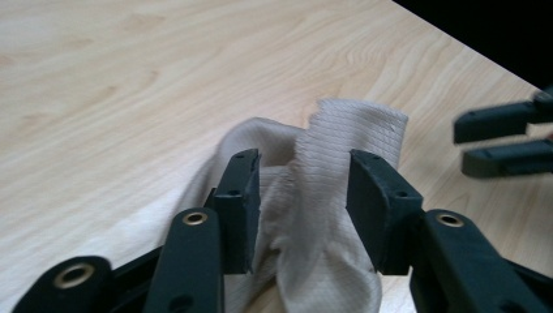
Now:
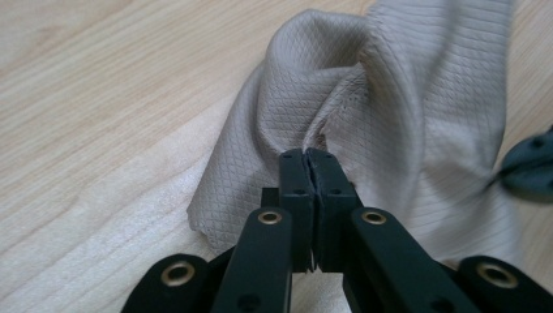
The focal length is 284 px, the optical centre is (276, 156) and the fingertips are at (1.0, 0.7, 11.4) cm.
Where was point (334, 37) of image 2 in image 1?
[273, 141]
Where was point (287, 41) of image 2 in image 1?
[234, 143]
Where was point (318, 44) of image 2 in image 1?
[261, 146]
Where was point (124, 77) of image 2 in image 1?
[94, 163]
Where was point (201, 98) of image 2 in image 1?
[160, 184]
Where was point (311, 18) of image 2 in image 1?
[255, 126]
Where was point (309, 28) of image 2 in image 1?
[253, 133]
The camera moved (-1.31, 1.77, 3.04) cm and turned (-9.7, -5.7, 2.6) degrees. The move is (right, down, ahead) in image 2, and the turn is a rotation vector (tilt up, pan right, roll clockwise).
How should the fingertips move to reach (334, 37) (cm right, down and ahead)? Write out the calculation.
In image 1: (273, 141)
Lens distortion: small
Without the rotation = (273, 141) rotated by (9.7, 5.7, -2.6) degrees = (300, 91)
Parallax in y = 91 - 37 = 54 px
Pixels from centre = 91 - 156 = -65 px
Depth = (focal length * move down - pixels from centre * move ahead) / parallax = (284 * 1.77 - (-65) * 3.04) / 54 = (502.68 - (-197.6)) / 54 = 700.28 / 54 = 13.0 cm
Right of the camera = (x - centre x) * depth / focal length = (334 - 276) * 13.0 / 284 = 2.7 cm
Down from the camera = (y - centre y) * depth / focal length = (37 - 156) * 13.0 / 284 = -5.4 cm
From the fingertips = (right, down, depth) - fingertips = (2.7, -5.4, 13.0) - (1.0, 0.7, 11.4) = (1.7, -6.1, 1.6) cm
Between the fingers? no
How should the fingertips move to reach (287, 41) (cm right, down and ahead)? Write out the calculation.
In image 1: (234, 143)
Lens distortion: small
Without the rotation = (234, 143) rotated by (9.7, 5.7, -2.6) degrees = (260, 96)
Parallax in y = 96 - 41 = 55 px
Pixels from centre = 96 - 156 = -60 px
Depth = (focal length * move down - pixels from centre * move ahead) / parallax = (284 * 1.77 - (-60) * 3.04) / 55 = (502.68 - (-182.4)) / 55 = 685.08 / 55 = 12.5 cm
Right of the camera = (x - centre x) * depth / focal length = (287 - 276) * 12.5 / 284 = 0.5 cm
Down from the camera = (y - centre y) * depth / focal length = (41 - 156) * 12.5 / 284 = -5.1 cm
From the fingertips = (right, down, depth) - fingertips = (0.5, -5.1, 12.5) - (1.0, 0.7, 11.4) = (-0.5, -5.8, 1.1) cm
Between the fingers? no
